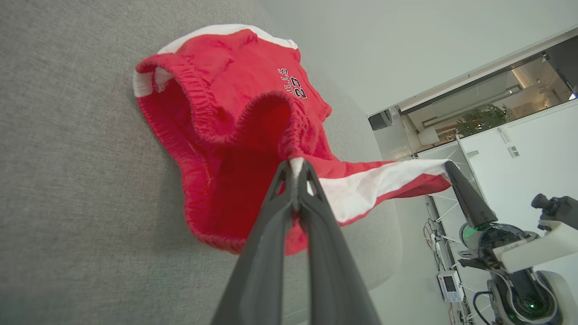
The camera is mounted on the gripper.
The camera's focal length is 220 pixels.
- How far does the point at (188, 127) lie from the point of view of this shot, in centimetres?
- 17.4cm
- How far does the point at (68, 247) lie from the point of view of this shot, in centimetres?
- 11.5cm
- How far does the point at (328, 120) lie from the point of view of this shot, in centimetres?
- 41.5cm
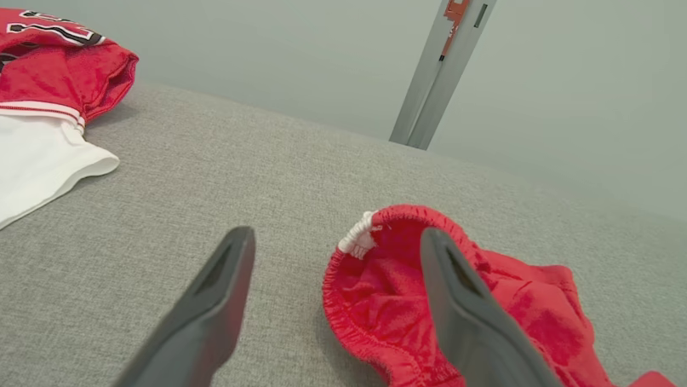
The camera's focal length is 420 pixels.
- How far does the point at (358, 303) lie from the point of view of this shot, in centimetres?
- 20.5cm
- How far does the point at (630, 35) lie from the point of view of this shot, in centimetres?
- 68.8cm
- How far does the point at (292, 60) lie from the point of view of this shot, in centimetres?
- 68.2cm
